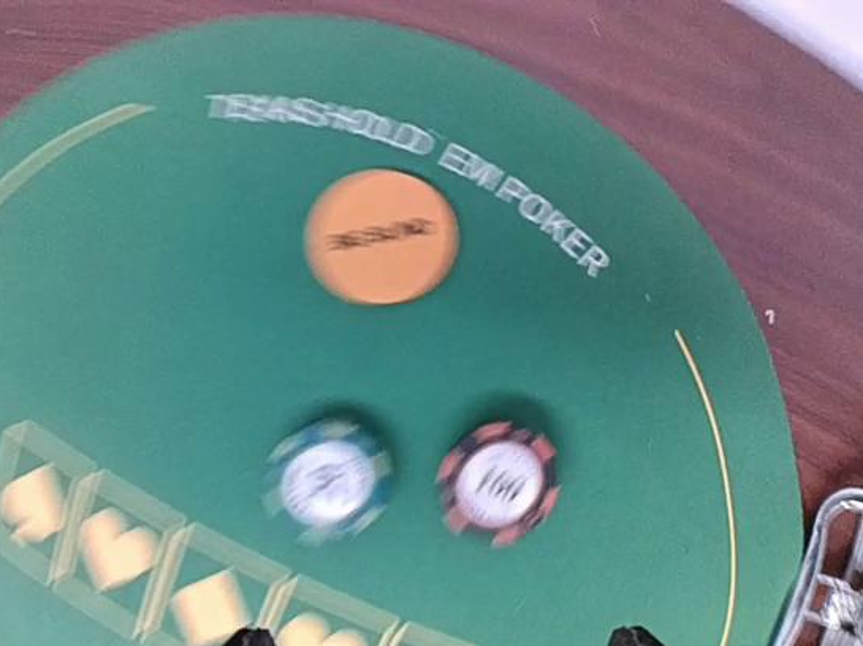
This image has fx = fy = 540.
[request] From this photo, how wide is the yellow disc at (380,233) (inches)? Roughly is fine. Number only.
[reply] 2
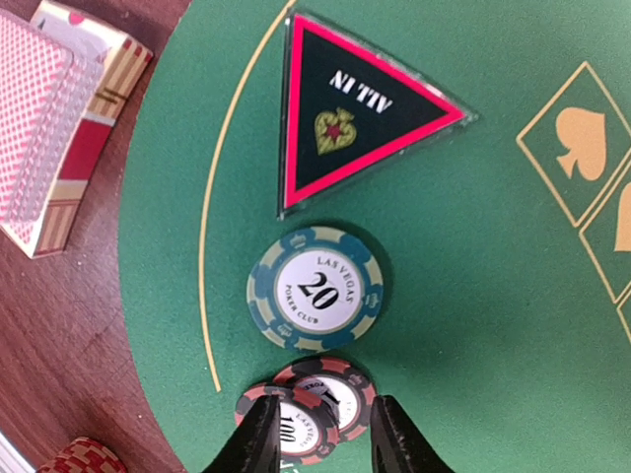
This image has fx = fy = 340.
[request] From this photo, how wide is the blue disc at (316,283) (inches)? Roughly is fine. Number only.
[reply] 2
